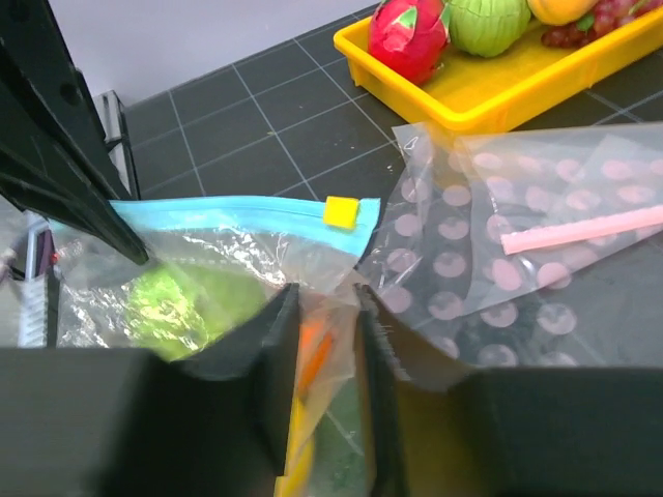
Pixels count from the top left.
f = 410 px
the surface at (323, 92) depth from viewpoint: 54 centimeters.
depth of the surface at (248, 416): 6 centimeters.
the surface at (115, 177) depth (from camera): 19 centimeters.
depth reading for the surface at (33, 215): 50 centimeters.
